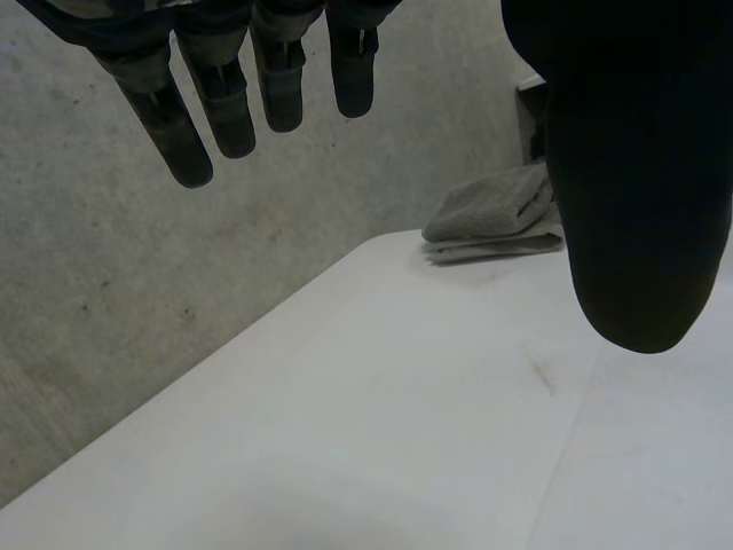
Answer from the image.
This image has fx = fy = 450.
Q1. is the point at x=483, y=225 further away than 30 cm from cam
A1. Yes

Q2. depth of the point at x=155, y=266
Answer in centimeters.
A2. Relative to the camera, the point at x=155, y=266 sits at a depth of 63.8 cm.

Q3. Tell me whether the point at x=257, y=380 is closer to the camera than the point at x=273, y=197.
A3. Yes

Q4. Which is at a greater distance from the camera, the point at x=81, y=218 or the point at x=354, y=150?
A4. Of the point at x=81, y=218 and the point at x=354, y=150, the one farther from the camera is the point at x=354, y=150.

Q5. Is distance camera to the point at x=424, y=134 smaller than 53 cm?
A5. No

